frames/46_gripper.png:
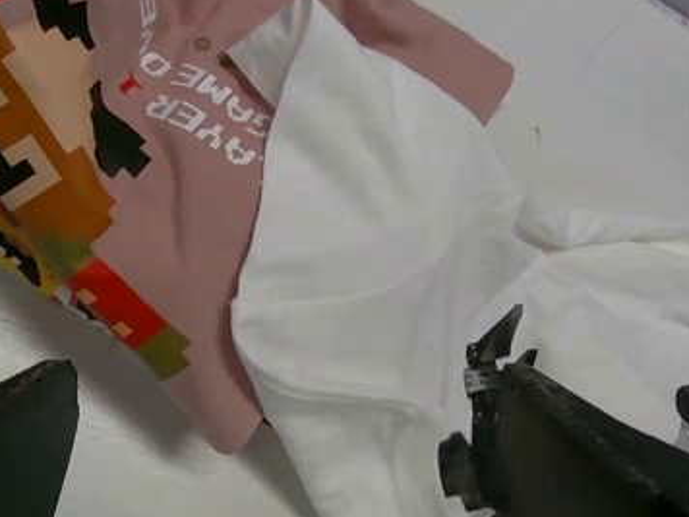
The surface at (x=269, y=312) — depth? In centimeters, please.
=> 33.2 centimetres
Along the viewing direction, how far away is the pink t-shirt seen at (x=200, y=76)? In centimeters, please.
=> 34.6 centimetres
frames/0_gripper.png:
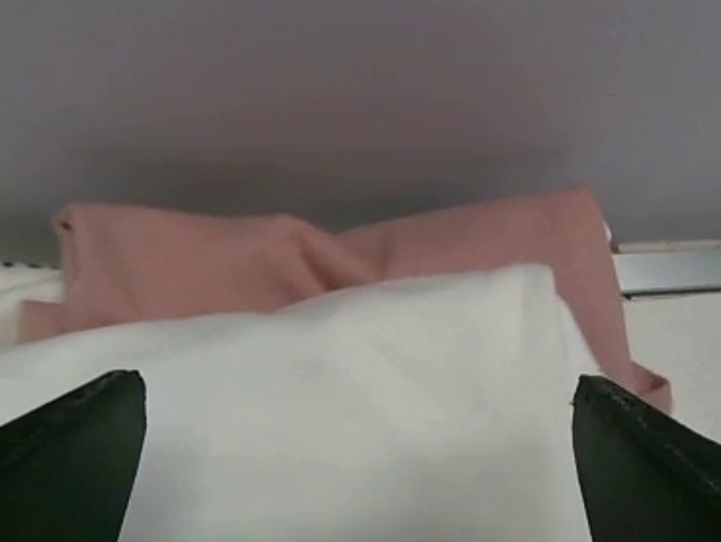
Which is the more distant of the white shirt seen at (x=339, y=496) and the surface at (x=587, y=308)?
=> The surface at (x=587, y=308)
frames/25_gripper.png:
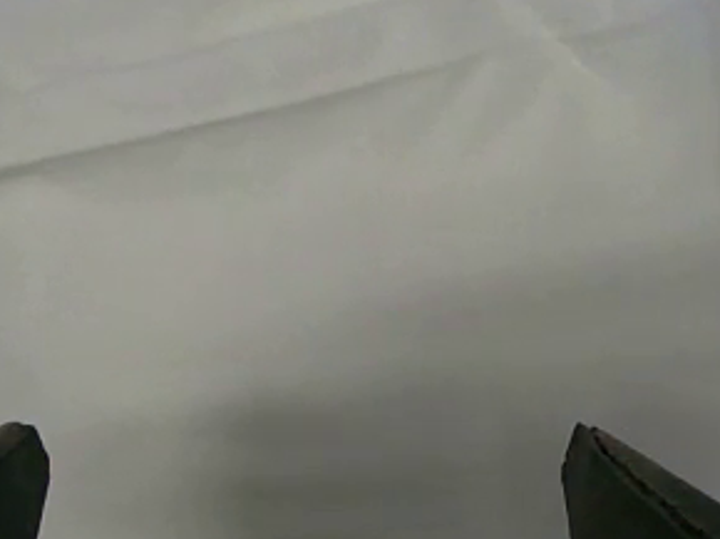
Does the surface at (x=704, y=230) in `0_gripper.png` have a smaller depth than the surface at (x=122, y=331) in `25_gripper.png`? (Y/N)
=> N
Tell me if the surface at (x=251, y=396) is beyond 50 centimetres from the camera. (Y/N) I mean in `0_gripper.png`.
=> N
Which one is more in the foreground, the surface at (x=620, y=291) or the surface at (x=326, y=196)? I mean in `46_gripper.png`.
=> The surface at (x=326, y=196)
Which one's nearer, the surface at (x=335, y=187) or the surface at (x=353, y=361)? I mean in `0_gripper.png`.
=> The surface at (x=353, y=361)
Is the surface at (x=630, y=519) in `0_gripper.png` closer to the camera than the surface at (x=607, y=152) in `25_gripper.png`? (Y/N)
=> Y
